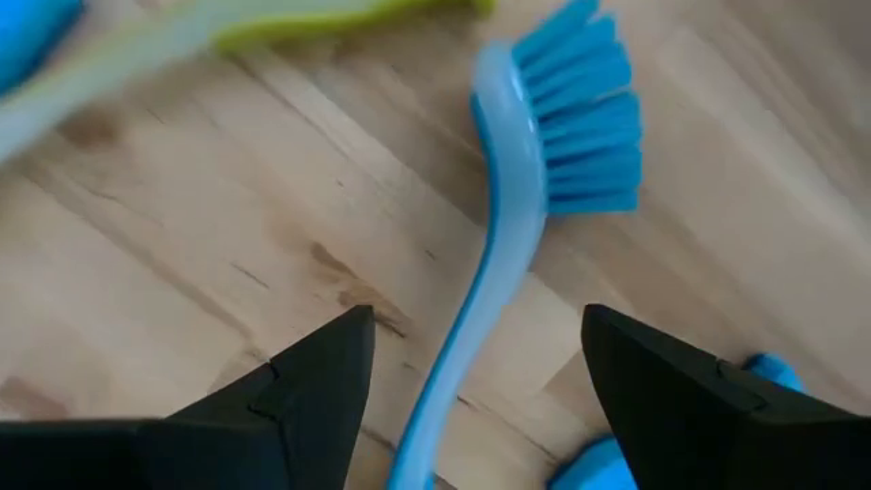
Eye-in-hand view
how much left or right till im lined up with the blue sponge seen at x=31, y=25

14.6 cm to the left

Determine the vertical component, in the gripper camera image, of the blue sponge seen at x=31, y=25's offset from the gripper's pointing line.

7.3 cm up

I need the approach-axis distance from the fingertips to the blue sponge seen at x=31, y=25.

~6.4 cm

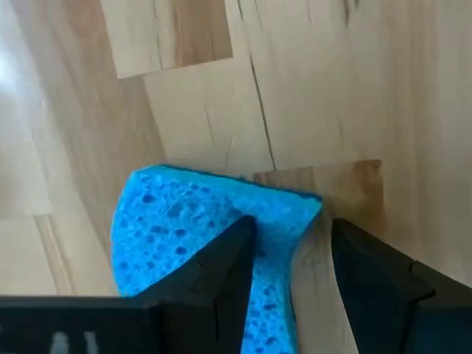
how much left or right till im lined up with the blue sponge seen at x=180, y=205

3.8 cm to the left

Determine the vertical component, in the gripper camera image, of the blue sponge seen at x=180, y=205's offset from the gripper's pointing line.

1.4 cm up

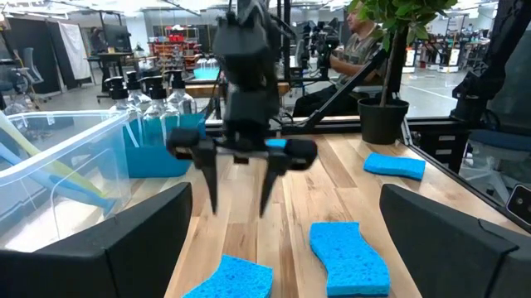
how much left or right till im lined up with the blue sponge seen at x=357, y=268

8.6 cm to the right

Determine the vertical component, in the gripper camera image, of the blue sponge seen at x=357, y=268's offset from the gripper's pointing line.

16.2 cm down

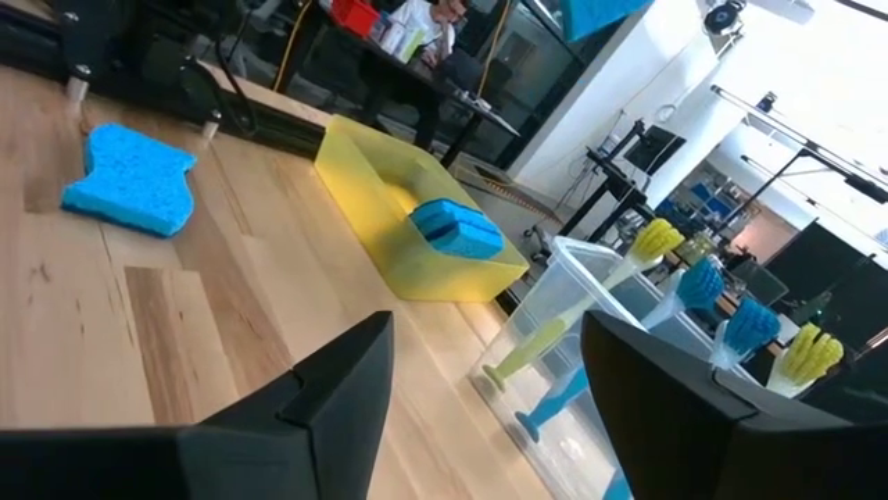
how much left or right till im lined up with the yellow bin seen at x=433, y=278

3.0 cm to the left

